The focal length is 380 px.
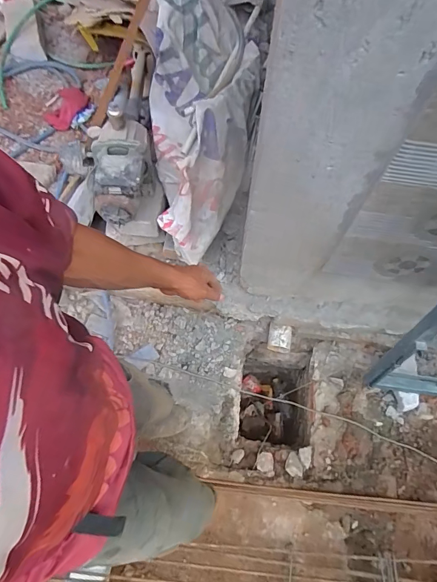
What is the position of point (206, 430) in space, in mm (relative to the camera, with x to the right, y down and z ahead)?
(-39, 479, 1286)

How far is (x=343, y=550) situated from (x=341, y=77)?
1261mm

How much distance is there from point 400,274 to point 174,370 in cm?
82.0

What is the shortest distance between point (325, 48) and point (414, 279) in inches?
28.29

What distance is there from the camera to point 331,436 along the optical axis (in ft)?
4.367

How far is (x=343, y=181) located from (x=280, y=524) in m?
1.047

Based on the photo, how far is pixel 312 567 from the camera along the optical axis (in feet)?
3.564

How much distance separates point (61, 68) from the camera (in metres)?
1.602

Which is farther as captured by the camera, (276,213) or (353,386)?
(353,386)

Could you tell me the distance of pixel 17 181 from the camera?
0.295 meters

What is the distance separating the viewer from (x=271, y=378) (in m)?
1.753

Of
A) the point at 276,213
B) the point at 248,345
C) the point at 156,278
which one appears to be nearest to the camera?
the point at 156,278

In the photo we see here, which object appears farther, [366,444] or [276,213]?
[366,444]

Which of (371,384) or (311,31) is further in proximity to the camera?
(371,384)

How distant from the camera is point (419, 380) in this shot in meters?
1.261

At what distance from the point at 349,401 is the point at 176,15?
1.434 m

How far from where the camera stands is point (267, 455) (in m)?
1.313

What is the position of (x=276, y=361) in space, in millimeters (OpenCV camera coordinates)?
(252, 301, 1595)

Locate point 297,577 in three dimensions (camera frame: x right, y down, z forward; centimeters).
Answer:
(23.2, 83.0, 107.0)

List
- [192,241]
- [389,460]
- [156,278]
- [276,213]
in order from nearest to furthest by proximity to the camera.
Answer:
1. [156,278]
2. [276,213]
3. [192,241]
4. [389,460]

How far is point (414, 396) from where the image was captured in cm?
126.3

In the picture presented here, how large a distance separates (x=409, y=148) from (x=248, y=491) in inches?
43.09

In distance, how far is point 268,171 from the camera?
754mm
